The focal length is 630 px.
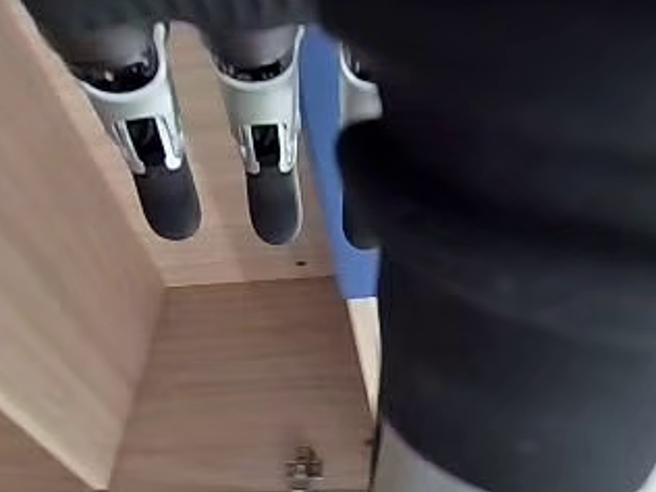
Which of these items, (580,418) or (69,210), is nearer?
(580,418)

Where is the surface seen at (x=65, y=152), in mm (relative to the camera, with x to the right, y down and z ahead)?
(-281, -96, 713)

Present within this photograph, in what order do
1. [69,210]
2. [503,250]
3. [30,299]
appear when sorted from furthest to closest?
[69,210]
[30,299]
[503,250]

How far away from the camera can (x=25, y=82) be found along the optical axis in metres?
0.67

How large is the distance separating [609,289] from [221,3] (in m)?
0.07

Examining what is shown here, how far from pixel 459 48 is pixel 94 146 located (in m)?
0.78

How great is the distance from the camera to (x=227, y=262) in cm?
94.2

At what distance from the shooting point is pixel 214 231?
905mm

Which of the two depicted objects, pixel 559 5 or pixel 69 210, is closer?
pixel 559 5

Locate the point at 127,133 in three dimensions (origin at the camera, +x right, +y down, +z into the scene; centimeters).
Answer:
(-4.8, -2.6, 16.0)

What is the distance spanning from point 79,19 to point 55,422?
0.60 metres

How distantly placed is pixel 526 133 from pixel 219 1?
0.191 ft

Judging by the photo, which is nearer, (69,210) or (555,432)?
(555,432)

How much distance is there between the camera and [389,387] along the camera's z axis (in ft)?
0.35

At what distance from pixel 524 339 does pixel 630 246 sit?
0.071 feet

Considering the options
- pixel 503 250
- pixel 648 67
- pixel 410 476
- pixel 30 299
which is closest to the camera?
pixel 648 67

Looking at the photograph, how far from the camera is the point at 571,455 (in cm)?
9.3

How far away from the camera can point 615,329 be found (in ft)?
0.26

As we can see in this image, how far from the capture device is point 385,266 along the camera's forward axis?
0.10m

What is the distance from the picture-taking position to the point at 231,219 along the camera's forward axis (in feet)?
2.94

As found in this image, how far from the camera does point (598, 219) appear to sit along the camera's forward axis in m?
0.06

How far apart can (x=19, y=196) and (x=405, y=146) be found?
62.2 centimetres

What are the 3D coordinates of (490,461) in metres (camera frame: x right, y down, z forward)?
(0.026, 0.035, 0.097)
